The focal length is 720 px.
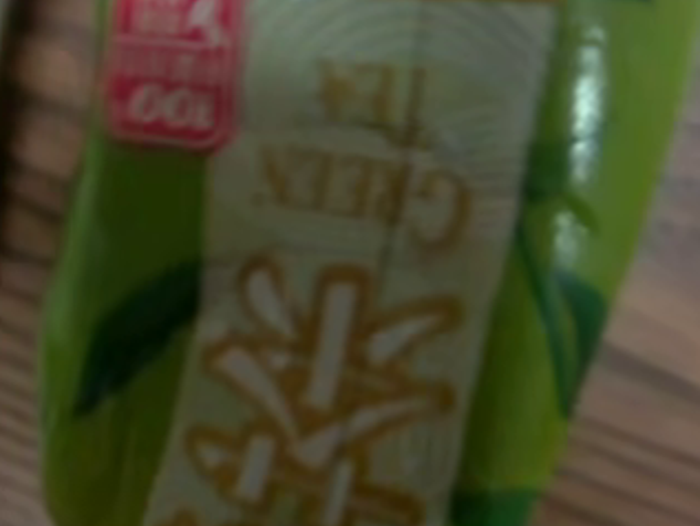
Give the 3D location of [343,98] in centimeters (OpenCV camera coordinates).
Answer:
(-0.1, -1.4, 6.2)

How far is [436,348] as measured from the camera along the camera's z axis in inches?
2.49

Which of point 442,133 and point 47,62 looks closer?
point 442,133

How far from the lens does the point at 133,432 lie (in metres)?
0.07

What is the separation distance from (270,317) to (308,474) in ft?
0.05

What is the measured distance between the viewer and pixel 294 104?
0.204ft

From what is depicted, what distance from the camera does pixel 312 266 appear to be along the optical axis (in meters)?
0.06

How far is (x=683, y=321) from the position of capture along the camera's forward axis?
0.11 meters

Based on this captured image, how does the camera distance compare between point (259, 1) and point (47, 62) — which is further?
point (47, 62)

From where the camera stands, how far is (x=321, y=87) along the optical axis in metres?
0.06

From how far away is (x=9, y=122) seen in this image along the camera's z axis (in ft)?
0.33

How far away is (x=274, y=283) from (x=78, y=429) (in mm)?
25

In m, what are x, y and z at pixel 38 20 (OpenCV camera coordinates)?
(-0.044, -0.035, 0.100)

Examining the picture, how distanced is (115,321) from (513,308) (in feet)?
0.12

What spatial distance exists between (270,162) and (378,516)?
0.106 ft

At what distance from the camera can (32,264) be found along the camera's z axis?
103 mm

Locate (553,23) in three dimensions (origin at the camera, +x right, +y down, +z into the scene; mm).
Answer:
(17, -20, 64)

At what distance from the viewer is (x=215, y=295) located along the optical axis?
0.208 ft
